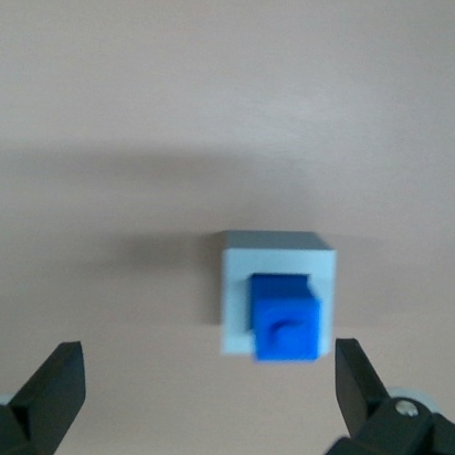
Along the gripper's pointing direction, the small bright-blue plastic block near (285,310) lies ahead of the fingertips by 137 millimetres.
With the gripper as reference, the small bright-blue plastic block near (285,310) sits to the right.
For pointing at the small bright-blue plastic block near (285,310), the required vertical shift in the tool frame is down.
